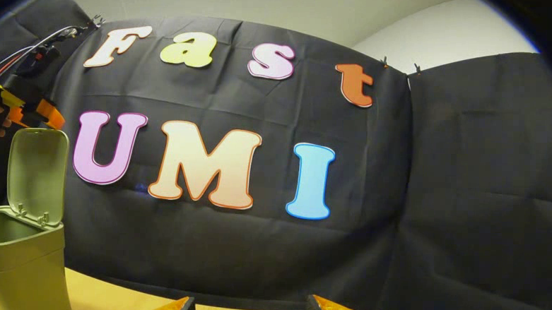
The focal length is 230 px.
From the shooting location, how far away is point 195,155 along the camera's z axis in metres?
0.765

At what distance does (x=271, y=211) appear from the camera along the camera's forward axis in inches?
31.04

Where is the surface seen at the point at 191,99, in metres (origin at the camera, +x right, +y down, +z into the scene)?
(-0.302, -0.254, 0.819)

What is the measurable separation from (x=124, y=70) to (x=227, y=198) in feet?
2.493

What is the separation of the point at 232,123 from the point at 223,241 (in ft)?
1.559

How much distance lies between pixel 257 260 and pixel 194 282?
25.3cm

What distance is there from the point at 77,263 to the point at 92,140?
552mm

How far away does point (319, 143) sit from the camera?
900mm

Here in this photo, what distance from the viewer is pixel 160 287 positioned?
630 millimetres

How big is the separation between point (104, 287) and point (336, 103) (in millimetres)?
1205

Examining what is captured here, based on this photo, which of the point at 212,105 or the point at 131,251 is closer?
the point at 131,251

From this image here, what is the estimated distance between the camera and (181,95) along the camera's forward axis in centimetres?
81.4

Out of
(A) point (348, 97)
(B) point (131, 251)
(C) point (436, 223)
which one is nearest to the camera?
(B) point (131, 251)

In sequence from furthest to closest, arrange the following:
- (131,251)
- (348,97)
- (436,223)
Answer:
(348,97) > (436,223) > (131,251)

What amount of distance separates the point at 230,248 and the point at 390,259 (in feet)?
2.489

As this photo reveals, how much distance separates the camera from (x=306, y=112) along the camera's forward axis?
0.919 meters

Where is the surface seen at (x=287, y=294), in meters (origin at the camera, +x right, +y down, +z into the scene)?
(0.061, 0.603, 0.751)

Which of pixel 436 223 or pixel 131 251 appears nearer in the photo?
pixel 131 251

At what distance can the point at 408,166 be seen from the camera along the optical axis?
104.0 cm

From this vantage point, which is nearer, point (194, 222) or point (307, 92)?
point (194, 222)

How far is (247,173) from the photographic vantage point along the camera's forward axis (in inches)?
31.39

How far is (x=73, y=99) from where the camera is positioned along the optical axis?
68.8 centimetres

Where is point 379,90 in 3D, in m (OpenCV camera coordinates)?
(0.541, -0.415, 1.109)
